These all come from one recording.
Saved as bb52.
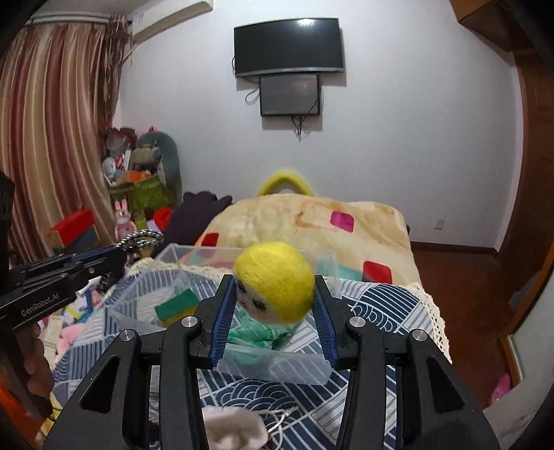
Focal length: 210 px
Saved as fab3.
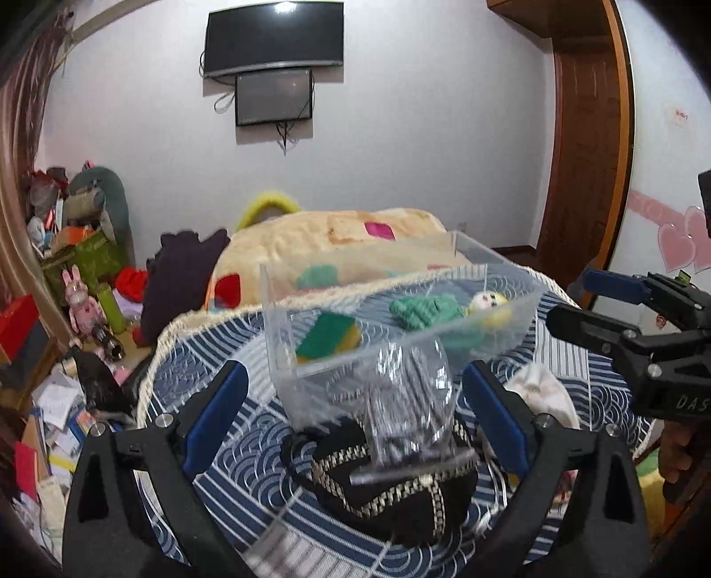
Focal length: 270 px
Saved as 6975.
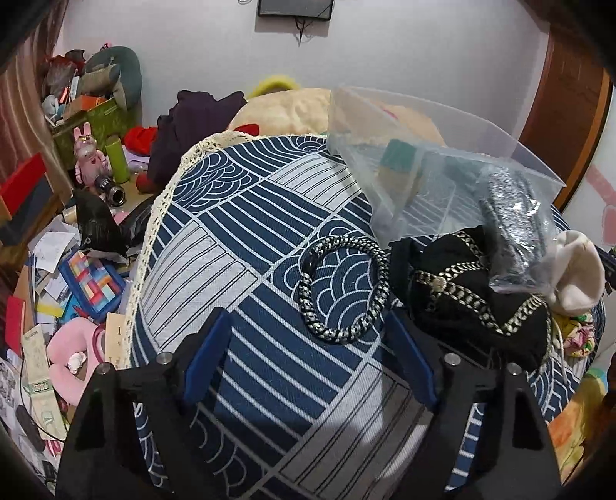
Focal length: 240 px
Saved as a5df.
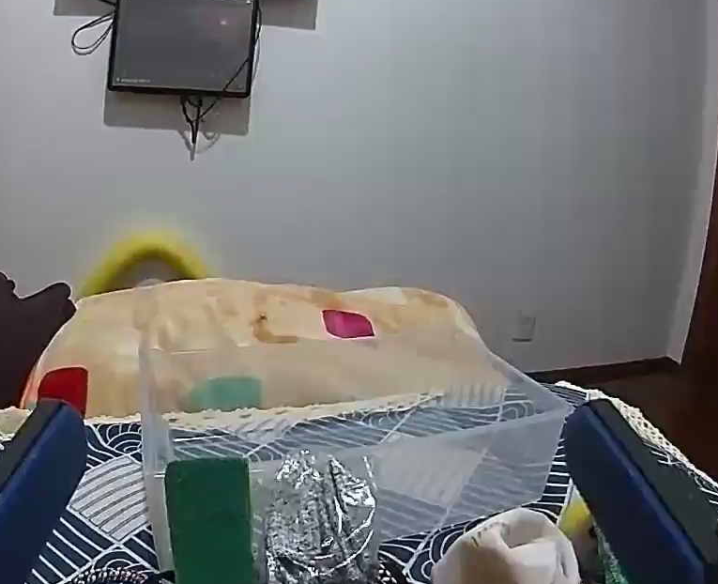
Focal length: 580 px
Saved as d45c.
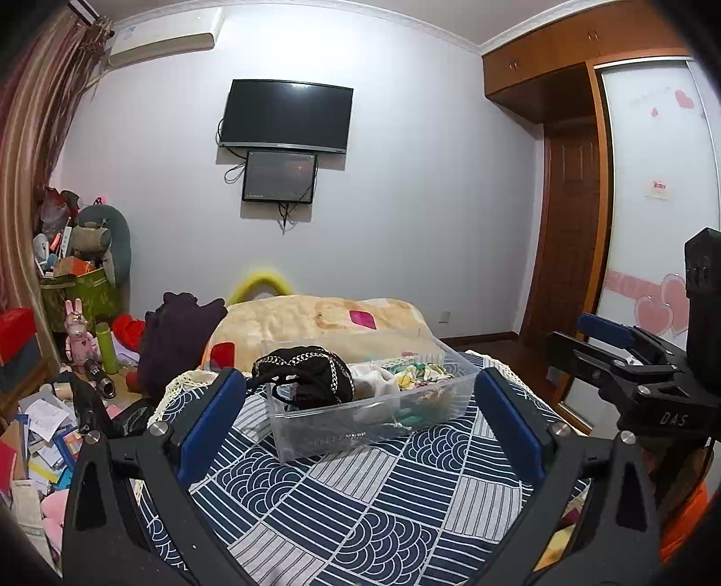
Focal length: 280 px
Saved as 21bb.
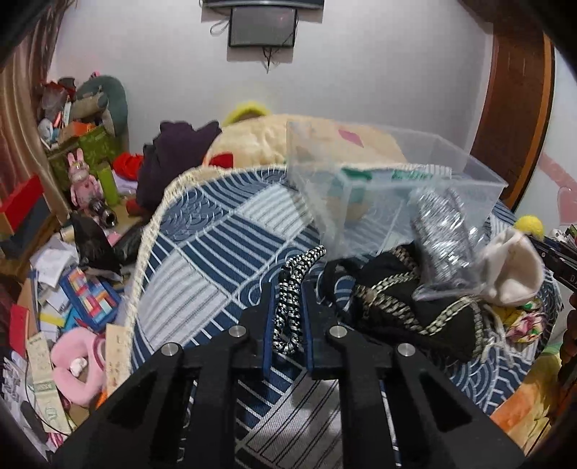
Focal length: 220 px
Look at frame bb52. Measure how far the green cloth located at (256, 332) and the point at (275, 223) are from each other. As the crow flies, the green cloth located at (256, 332) to the point at (275, 223) is 51.2 cm.
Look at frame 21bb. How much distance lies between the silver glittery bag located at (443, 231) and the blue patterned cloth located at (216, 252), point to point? Between the silver glittery bag located at (443, 231) and the blue patterned cloth located at (216, 252), the distance is 17.9 cm.
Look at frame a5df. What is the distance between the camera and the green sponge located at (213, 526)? The distance between the lens and the green sponge located at (213, 526) is 22.0 cm.
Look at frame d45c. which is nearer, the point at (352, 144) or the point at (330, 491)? Comparing the point at (352, 144) and the point at (330, 491), the smaller distance from the camera belongs to the point at (330, 491).
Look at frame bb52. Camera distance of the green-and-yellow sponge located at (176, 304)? Along the camera's viewing axis, the green-and-yellow sponge located at (176, 304) is 25.6 cm out.
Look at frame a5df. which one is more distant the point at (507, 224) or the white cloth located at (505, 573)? Between the point at (507, 224) and the white cloth located at (505, 573), the greater distance from the camera belongs to the point at (507, 224).
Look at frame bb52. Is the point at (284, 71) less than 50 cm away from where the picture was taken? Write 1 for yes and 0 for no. 0
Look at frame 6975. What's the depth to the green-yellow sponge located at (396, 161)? The distance between the lens and the green-yellow sponge located at (396, 161) is 12.2 cm.
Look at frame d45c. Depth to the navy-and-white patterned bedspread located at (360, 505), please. The distance from the camera to the navy-and-white patterned bedspread located at (360, 505) is 20.5 cm.
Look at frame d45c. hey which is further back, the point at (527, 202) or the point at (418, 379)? Seen from the camera, of the point at (527, 202) and the point at (418, 379) the further one is the point at (527, 202).
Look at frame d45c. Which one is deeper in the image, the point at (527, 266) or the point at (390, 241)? Between the point at (527, 266) and the point at (390, 241), the one that lies farther from the camera is the point at (527, 266).
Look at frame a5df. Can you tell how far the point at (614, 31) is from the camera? Judging by eye, the point at (614, 31) is 184.4 cm from the camera.
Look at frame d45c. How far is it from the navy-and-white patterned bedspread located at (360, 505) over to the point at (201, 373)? The point at (201, 373) lies at a distance from the navy-and-white patterned bedspread located at (360, 505) of about 31.9 cm.
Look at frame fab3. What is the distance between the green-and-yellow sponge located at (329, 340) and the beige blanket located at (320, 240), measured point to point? The green-and-yellow sponge located at (329, 340) and the beige blanket located at (320, 240) sit about 50.8 cm from each other.
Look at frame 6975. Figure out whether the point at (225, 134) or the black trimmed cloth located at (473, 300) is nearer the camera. Looking at the black trimmed cloth located at (473, 300) and the point at (225, 134), what sits nearer the lens is the black trimmed cloth located at (473, 300).
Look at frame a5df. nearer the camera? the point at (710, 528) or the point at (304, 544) Out of the point at (710, 528) and the point at (304, 544), closest to the camera is the point at (710, 528).
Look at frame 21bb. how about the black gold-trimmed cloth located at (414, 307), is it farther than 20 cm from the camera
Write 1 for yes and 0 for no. 0
